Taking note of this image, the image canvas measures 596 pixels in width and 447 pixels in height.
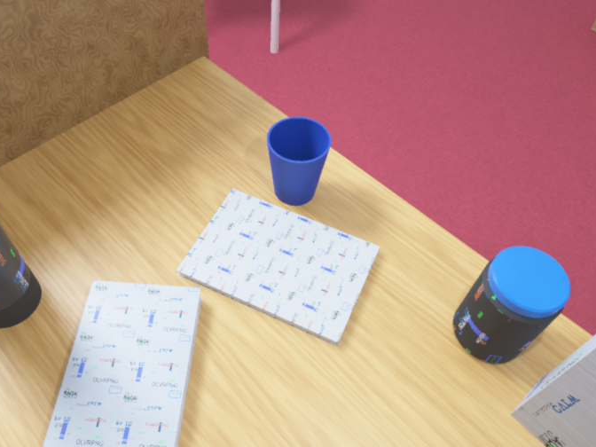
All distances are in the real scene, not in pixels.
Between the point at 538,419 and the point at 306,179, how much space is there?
36.7 centimetres

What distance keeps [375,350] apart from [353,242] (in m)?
0.143

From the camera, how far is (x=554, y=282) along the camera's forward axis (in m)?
0.534

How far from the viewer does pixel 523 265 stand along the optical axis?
21.38 inches

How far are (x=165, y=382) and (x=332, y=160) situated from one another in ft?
1.300

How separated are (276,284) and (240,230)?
0.301ft

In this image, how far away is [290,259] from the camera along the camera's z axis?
2.192 ft

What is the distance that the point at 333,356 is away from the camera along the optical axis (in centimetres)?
60.9

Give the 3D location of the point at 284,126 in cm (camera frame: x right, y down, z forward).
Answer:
(-1.8, -12.6, 69.3)

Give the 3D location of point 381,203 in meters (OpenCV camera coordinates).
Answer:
(0.115, -0.028, 0.744)

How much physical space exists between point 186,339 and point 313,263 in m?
0.181

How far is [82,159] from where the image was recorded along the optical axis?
75.9 centimetres

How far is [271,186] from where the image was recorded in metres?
0.750

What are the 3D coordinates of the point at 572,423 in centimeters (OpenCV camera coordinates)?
(25.7, 18.7, 51.3)

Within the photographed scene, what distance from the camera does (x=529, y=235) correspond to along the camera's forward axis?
1525mm

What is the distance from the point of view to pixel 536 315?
20.46 inches

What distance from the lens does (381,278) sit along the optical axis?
26.52 inches
